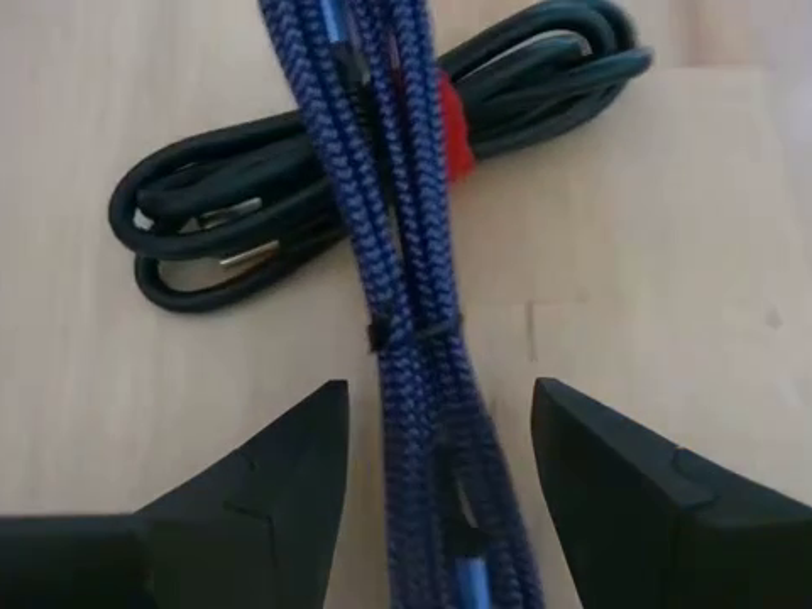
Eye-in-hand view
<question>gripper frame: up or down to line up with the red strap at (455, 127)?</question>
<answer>For pointing at the red strap at (455, 127), the required vertical shift in the end effector's frame is up.</answer>
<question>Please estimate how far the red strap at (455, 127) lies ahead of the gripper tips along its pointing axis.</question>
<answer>Moving straight along its axis, the tool tip reaches the level of the red strap at (455, 127) after 2.6 cm.</answer>
